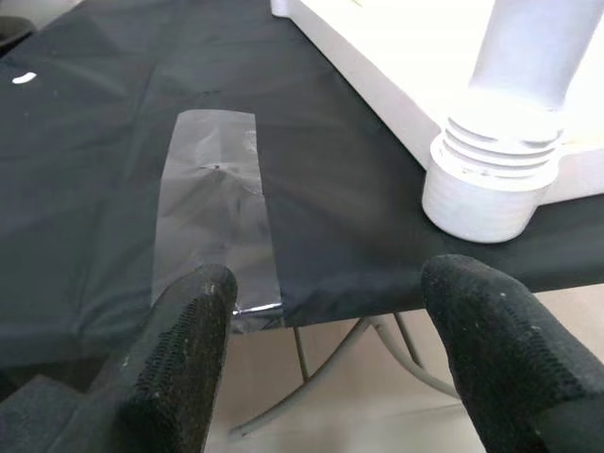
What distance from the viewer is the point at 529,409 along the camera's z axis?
6.1 centimetres

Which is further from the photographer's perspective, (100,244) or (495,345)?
(100,244)

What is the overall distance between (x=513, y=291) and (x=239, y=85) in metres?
0.338

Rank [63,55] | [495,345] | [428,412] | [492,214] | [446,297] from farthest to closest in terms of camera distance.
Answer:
[428,412] → [63,55] → [492,214] → [446,297] → [495,345]

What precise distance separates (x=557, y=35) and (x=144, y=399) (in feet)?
0.549

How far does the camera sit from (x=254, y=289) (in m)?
0.186

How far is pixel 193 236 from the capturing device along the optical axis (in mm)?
213

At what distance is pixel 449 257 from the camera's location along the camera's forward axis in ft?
0.327

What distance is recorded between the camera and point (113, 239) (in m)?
0.212

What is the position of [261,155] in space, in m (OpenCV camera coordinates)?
(-0.029, -0.050, 0.271)

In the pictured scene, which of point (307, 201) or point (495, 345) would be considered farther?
point (307, 201)

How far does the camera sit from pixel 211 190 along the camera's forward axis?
0.243m

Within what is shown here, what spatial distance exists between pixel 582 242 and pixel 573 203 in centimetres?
3.2

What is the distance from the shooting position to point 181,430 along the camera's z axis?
63 mm

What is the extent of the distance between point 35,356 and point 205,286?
0.148 metres

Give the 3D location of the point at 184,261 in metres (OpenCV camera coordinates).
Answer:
(-0.062, 0.019, 0.200)

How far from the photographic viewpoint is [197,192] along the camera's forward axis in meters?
0.242

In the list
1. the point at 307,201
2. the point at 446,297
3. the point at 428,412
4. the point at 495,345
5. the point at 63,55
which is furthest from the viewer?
the point at 428,412

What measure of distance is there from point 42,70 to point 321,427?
0.751 metres

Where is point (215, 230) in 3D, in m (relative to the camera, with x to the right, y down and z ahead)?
(-0.049, 0.003, 0.216)

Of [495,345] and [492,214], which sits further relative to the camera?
[492,214]

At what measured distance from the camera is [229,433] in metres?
0.750

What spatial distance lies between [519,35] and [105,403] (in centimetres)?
16.9
